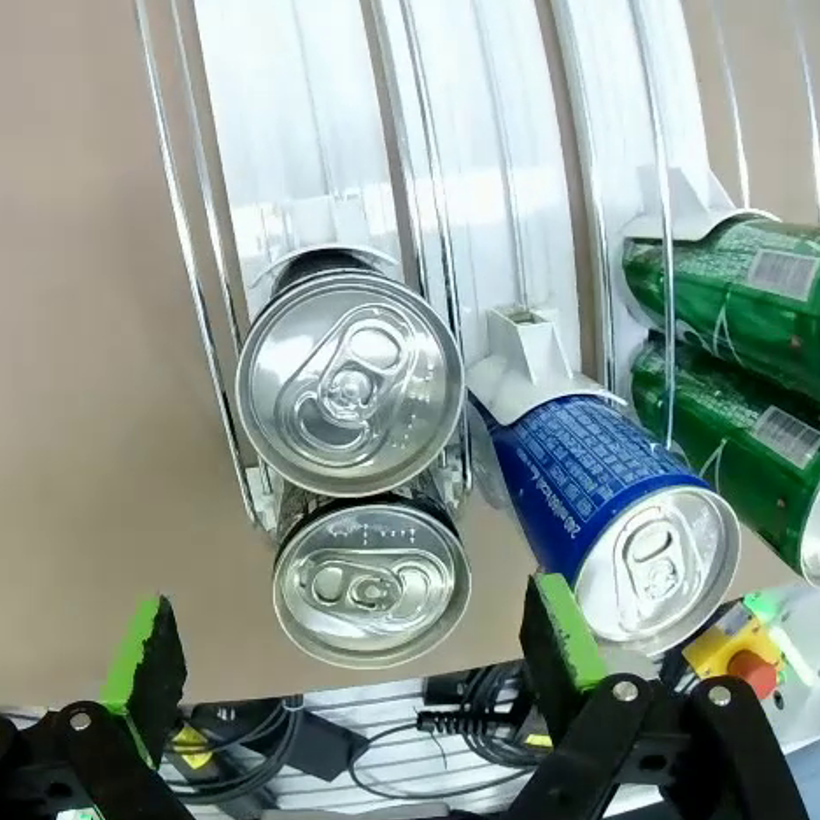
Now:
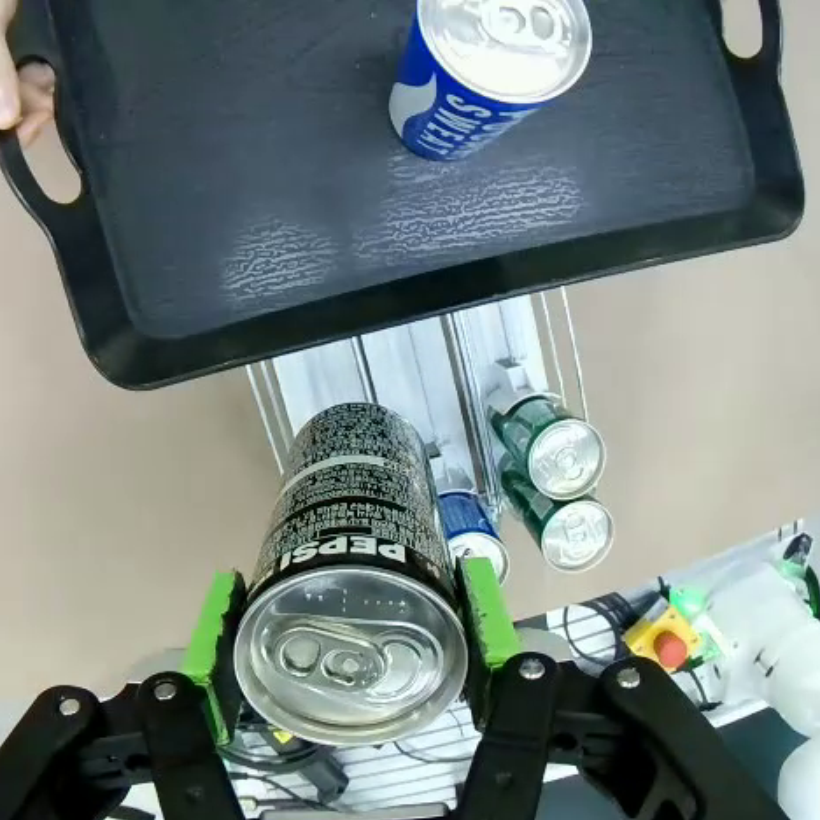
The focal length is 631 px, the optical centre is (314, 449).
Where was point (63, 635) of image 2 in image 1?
out of view
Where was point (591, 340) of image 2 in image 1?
[775, 180]
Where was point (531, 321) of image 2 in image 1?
[697, 119]
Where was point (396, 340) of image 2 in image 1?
[467, 96]
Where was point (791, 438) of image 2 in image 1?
out of view
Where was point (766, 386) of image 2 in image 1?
out of view
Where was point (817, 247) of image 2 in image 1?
out of view
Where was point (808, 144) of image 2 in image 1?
out of view
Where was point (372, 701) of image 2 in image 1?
moved
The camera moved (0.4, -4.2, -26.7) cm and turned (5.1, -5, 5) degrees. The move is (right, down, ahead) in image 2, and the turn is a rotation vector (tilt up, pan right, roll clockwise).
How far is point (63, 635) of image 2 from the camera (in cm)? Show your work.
In image 1: out of view, so can't triangulate
Depth by eye ≈ 60.2 cm
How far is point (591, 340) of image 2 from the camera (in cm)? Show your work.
In image 1: (775, 180)
Lens distortion: too large to triangulate
Depth by eye ≈ 49.3 cm
